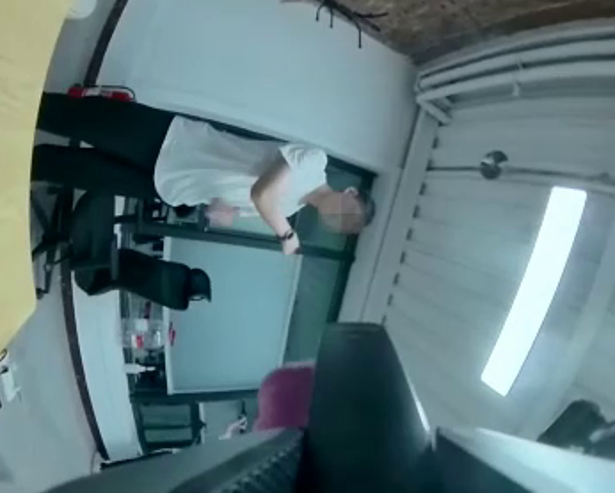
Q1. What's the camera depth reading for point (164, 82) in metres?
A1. 1.79 metres

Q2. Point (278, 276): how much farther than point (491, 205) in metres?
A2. 0.89 metres

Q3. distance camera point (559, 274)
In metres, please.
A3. 0.95 metres

